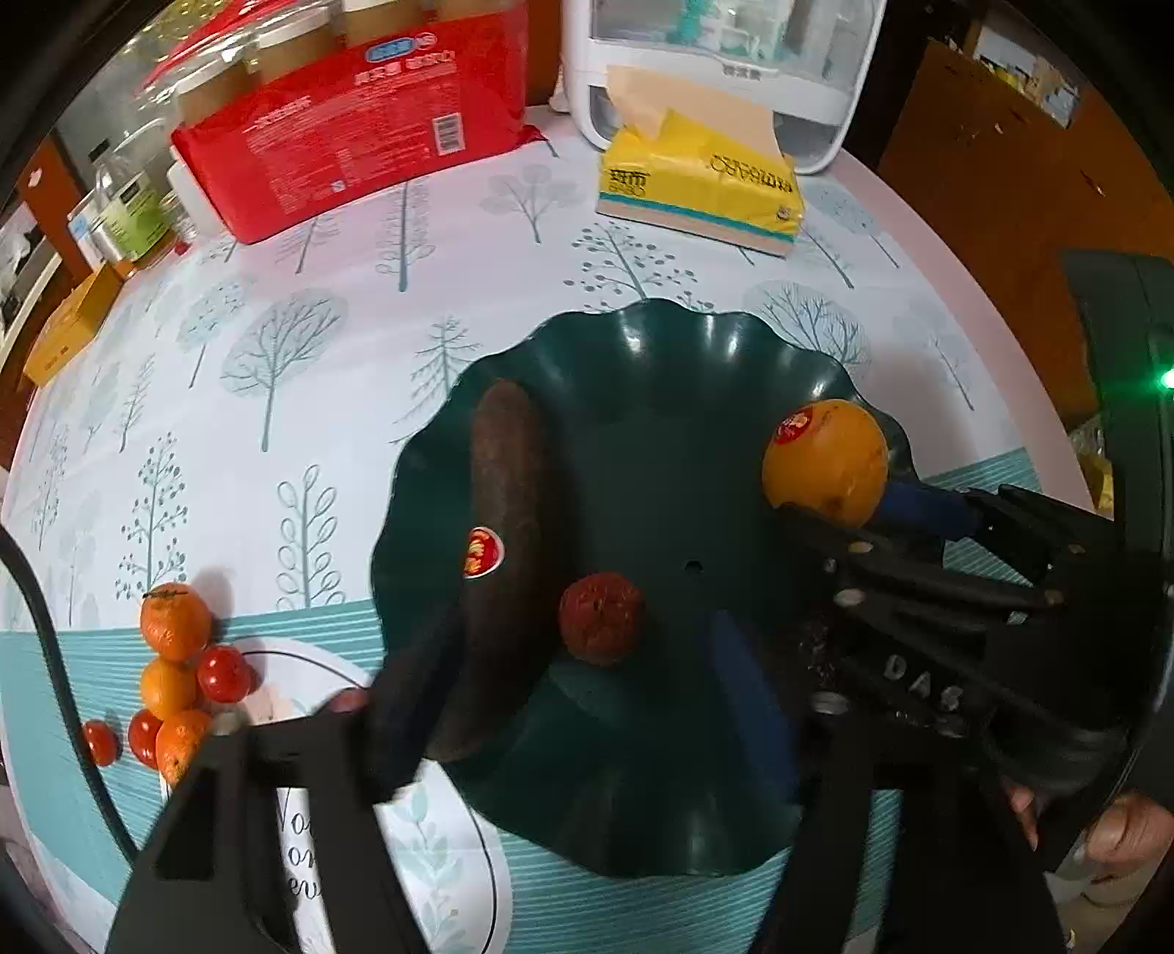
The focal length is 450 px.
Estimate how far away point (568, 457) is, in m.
0.19
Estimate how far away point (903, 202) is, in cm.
32.5
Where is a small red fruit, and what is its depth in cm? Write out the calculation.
Pixel: (602, 621)
Edge pixels: (584, 662), (613, 572)
Size in pixels = √((613 − 584)² + (662 − 572)²) = 95 px
Real size ≈ 3.1 cm
Depth = focal length × real size / size in pixels = 450 × 3.1 / 95 = 14.7 cm
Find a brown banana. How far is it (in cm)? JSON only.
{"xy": [507, 529], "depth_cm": 14.4}
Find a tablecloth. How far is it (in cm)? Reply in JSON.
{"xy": [294, 368], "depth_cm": 21.5}
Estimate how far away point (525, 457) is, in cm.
15.8
